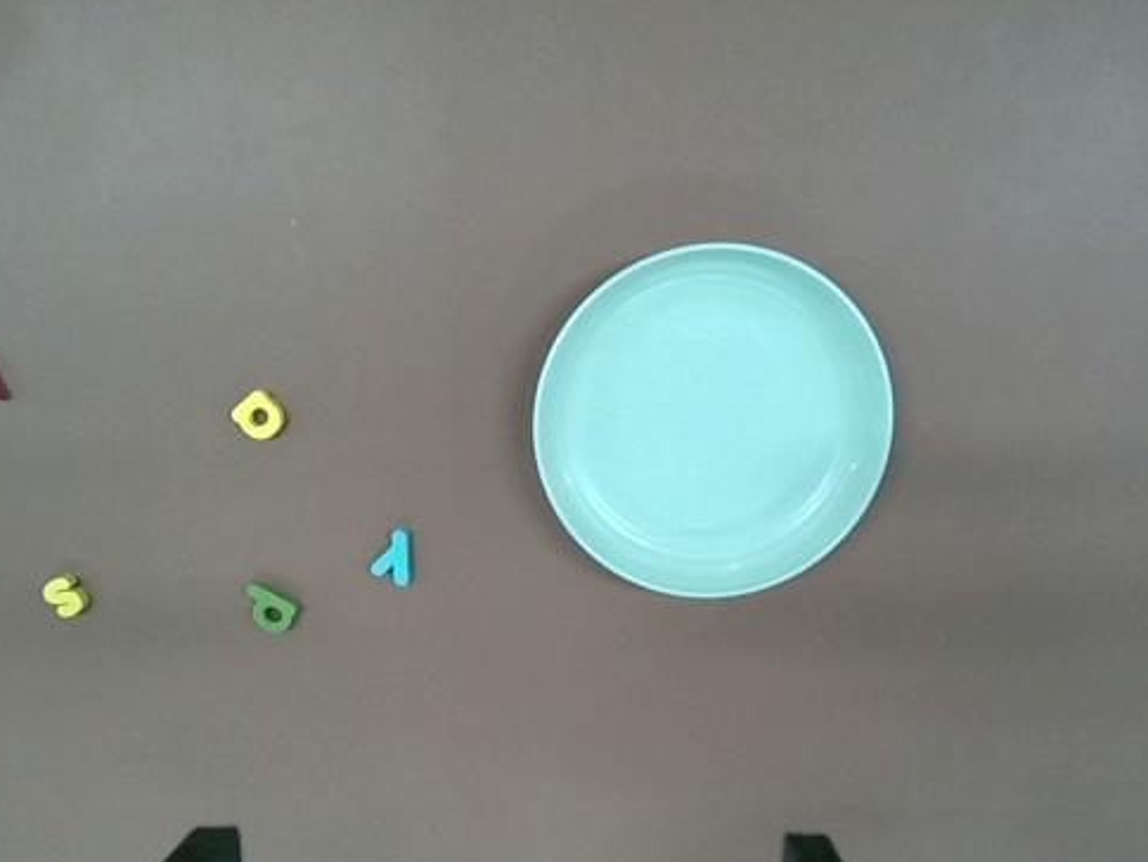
Query: Not the length, the width: how wide is the blue plate in cm? Digits only.
Result: 19.8
Query: What's the camera's distance to the blue plate in cm? Digits only.
Result: 52.1
